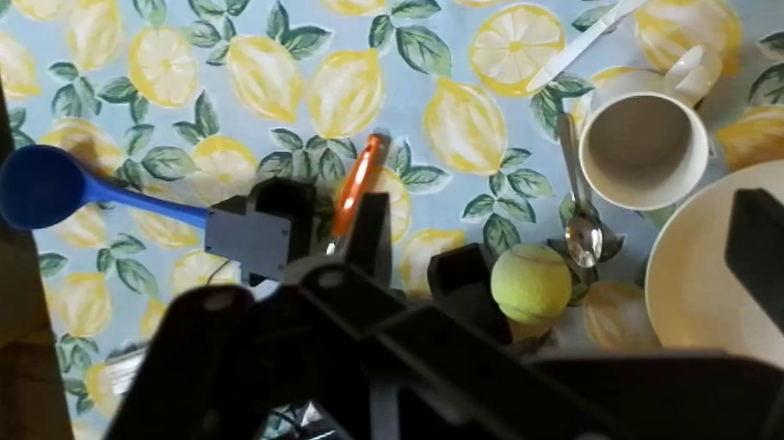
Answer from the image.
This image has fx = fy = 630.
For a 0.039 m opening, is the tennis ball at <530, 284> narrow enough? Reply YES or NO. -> NO.
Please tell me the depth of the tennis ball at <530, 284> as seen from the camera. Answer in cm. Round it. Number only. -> 50
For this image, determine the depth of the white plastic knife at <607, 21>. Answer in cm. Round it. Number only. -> 49
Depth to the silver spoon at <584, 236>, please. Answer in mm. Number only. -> 523
